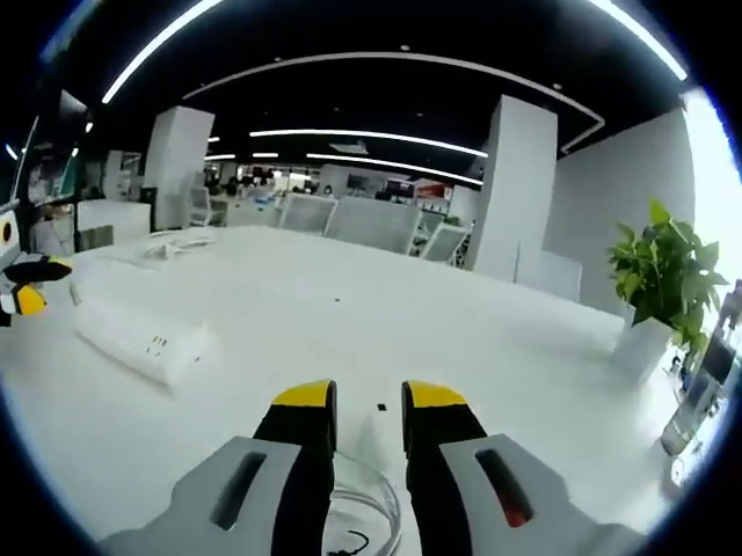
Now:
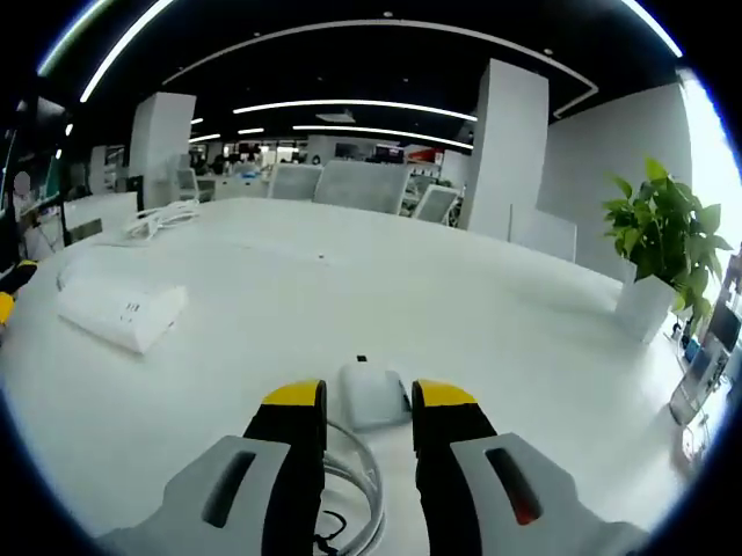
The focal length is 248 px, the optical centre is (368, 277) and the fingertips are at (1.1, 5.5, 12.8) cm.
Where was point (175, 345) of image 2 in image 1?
[199, 381]
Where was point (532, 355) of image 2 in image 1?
[533, 394]
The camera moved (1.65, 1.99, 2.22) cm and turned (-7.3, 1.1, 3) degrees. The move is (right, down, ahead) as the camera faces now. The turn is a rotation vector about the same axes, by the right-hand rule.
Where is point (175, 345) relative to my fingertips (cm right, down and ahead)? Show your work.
In image 1: (199, 381)
Lens distortion: too large to triangulate
Depth by eye ≈ 16.1 cm
Right of the camera ≈ -16.8 cm
Down from the camera ≈ 5.9 cm
Offset = (right, down, depth) - fingertips = (-16.8, 5.9, 16.1) - (1.1, 5.5, 12.8) = (-17.9, 0.4, 3.3) cm
Would the fingertips close on that exact spot? no
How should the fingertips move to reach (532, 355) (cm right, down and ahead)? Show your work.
In image 1: (533, 394)
Lens distortion: too large to triangulate
Depth by eye ≈ 22.9 cm
Right of the camera ≈ 19.0 cm
Down from the camera ≈ 8.9 cm
Offset = (right, down, depth) - fingertips = (19.0, 8.9, 22.9) - (1.1, 5.5, 12.8) = (17.9, 3.4, 10.1) cm
Would the fingertips close on that exact spot? no
